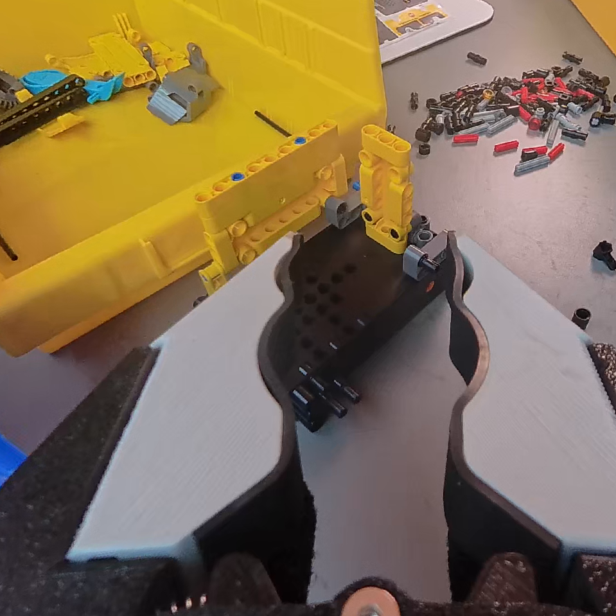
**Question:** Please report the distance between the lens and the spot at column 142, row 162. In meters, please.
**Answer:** 0.339 m

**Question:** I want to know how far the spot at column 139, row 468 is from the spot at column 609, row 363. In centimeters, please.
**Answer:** 7.7 cm

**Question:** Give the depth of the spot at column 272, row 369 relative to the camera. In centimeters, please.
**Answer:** 9.1 cm

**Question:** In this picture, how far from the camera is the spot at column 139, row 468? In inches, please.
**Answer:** 3.0 in

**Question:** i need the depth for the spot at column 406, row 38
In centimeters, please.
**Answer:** 41.1 cm

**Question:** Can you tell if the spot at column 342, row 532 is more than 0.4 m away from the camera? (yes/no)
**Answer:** No

